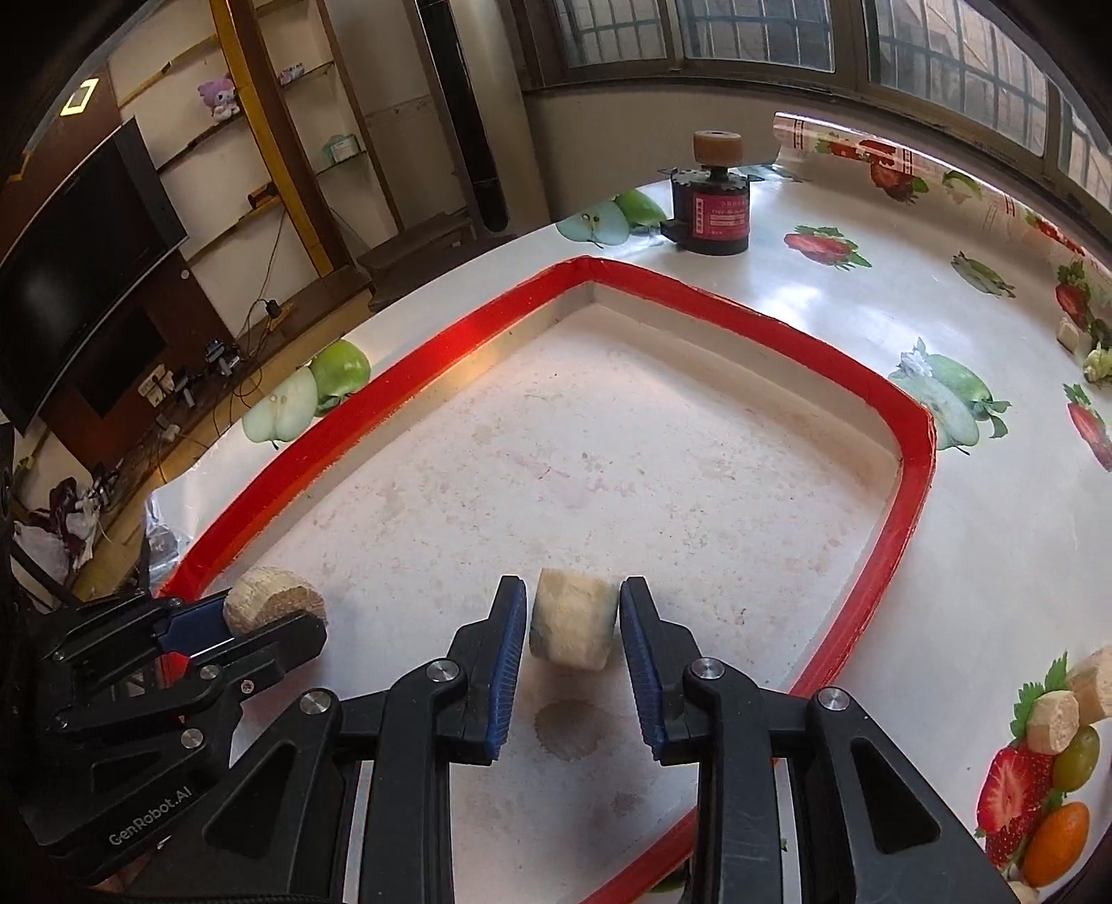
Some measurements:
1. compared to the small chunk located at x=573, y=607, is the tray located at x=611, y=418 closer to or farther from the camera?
farther
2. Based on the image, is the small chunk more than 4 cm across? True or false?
false
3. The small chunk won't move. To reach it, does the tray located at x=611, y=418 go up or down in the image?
down
